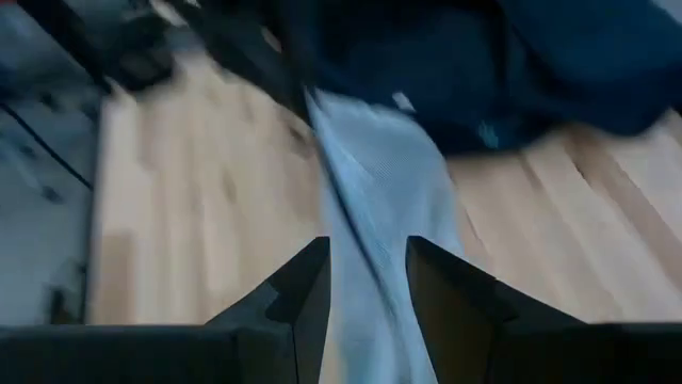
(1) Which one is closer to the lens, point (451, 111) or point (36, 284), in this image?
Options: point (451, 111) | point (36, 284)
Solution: point (451, 111)
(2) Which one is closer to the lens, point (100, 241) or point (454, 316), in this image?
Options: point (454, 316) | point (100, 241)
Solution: point (454, 316)
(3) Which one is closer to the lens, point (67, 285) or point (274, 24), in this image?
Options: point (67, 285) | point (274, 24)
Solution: point (274, 24)
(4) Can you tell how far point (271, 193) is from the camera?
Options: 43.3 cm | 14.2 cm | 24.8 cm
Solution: 43.3 cm
